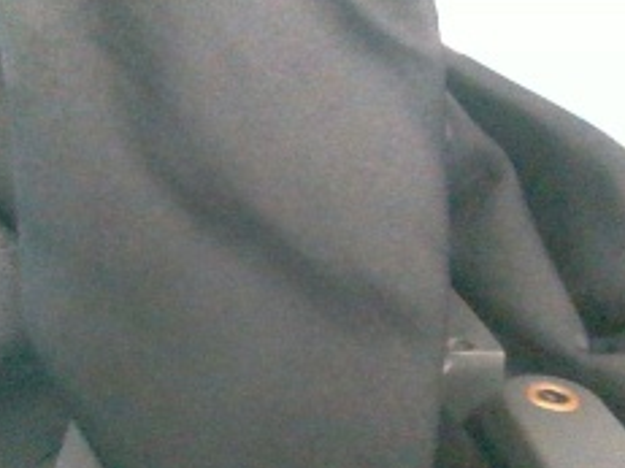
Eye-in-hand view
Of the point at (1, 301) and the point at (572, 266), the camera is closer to the point at (1, 301).
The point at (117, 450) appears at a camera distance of 6.3 cm.
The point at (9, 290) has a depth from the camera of 7.9 cm.
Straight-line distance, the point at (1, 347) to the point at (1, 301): 0.6 cm.
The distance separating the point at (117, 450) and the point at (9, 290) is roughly 3.1 cm.
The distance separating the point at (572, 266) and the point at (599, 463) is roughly 5.1 cm.
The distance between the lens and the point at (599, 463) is 6.0 cm.
